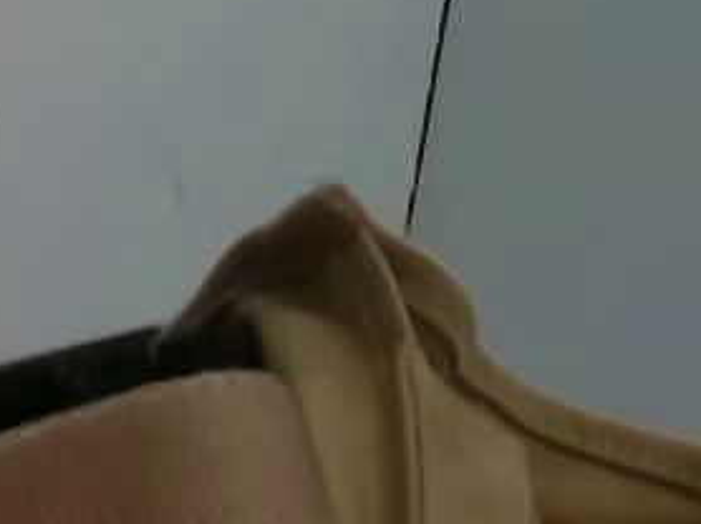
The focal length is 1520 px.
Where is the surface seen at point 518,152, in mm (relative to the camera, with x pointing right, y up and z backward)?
(104, 68, -945)

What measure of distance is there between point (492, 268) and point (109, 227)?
23.3cm

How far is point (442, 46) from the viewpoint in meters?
1.035

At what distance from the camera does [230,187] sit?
954 mm

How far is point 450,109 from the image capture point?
101.4cm

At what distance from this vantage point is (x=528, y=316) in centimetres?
90.3

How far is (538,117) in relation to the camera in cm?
93.5

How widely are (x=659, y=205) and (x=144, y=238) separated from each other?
12.12 inches

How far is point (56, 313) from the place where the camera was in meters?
0.897

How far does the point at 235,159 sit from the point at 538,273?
0.203 metres

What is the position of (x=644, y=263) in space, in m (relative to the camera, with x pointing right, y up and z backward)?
(0.161, -0.001, -0.830)

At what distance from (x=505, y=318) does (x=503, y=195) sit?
0.080 meters

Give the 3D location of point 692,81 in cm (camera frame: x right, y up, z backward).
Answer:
(18.8, 9.9, -82.7)

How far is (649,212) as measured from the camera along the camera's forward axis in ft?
2.742

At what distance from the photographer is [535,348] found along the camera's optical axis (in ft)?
2.928

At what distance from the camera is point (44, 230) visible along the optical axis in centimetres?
89.3
